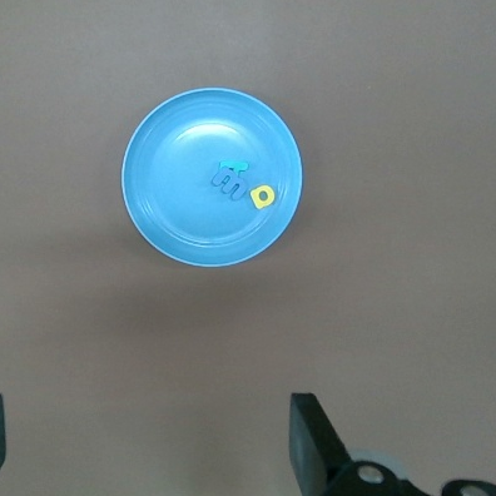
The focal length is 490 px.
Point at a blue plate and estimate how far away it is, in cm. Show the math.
Pixel: (213, 174)
Edge pixels: (148, 241), (275, 114)
Size in the image = √((275 − 148)² + (241 − 114)²) = 180 px
Physical size ≈ 19.5 cm
Distance = focal length × physical size / size in the image = 490 × 19.5 / 180 = 53.1 cm
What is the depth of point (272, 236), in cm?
54.2
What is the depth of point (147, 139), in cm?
53.4
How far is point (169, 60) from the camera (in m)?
0.530
